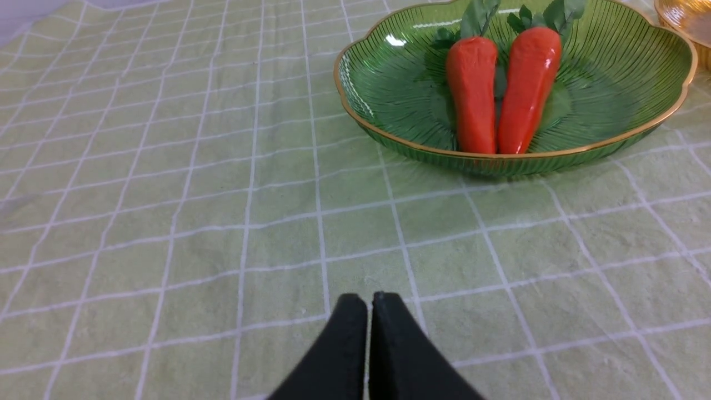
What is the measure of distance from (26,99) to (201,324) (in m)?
0.37

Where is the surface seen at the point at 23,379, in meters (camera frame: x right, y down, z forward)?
(-0.170, 0.088, 0.256)

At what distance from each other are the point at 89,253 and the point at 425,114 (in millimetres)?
253

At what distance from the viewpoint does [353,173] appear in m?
0.35

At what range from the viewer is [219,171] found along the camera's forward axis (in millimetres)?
368

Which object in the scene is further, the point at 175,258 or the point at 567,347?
the point at 175,258

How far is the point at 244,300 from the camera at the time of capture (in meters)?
0.28

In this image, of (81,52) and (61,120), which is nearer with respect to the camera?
(61,120)

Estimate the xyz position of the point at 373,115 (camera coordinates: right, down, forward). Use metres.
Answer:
(0.012, -0.069, 0.380)

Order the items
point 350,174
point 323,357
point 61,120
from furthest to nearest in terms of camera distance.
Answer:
point 61,120
point 350,174
point 323,357

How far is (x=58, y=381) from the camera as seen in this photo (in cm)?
25.2

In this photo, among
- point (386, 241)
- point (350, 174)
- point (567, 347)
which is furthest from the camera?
point (350, 174)

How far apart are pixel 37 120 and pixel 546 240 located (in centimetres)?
44.7

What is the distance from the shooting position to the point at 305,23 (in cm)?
55.1

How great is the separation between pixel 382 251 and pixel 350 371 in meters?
0.21

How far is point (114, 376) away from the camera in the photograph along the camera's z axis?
0.25m

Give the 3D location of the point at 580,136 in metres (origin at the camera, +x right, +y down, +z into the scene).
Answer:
(0.152, -0.048, 0.343)

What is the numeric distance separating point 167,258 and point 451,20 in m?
0.30

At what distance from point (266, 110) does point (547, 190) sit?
23.7cm

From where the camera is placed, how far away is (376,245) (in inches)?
11.59

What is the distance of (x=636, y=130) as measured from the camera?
0.926 ft

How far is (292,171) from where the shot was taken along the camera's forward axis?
357mm

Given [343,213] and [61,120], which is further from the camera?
[61,120]
